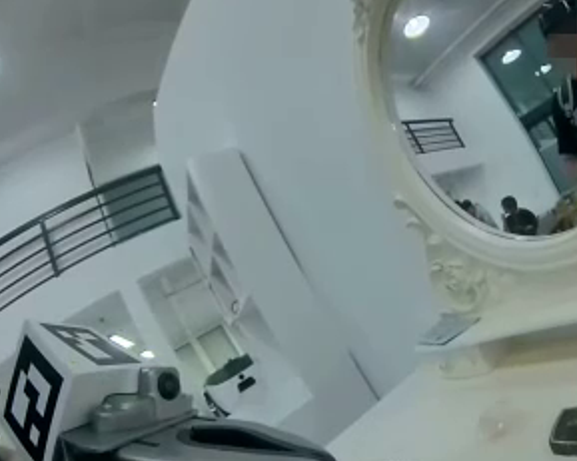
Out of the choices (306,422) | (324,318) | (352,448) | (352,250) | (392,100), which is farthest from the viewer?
(324,318)

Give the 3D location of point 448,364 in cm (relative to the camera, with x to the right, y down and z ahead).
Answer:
(30.9, 26.5, 50.6)

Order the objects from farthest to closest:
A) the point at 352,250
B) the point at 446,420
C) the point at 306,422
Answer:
the point at 306,422, the point at 352,250, the point at 446,420

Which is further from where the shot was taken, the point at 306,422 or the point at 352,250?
the point at 306,422

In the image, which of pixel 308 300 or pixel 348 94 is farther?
pixel 308 300

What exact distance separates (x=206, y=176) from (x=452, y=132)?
3.491 feet

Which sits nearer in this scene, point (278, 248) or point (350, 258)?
point (350, 258)

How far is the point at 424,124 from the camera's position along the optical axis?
0.599 metres

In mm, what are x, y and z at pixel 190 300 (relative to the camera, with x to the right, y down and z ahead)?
(-1175, 769, 3708)

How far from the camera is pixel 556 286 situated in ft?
1.223

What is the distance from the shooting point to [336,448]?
0.546 m

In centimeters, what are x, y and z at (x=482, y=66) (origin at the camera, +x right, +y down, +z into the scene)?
(30.6, -31.4, 45.7)

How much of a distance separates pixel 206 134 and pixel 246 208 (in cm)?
72.6

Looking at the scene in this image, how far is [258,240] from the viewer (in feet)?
4.376

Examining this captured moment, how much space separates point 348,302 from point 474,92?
2.677ft

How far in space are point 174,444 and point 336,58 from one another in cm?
88.1

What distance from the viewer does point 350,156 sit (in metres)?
0.845

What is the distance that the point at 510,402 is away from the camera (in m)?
0.312

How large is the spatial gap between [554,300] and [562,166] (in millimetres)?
232

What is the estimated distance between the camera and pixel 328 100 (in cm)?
86.8

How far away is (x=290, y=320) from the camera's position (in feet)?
4.033

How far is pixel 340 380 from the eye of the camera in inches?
46.00

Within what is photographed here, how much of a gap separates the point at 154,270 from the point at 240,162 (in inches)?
85.14
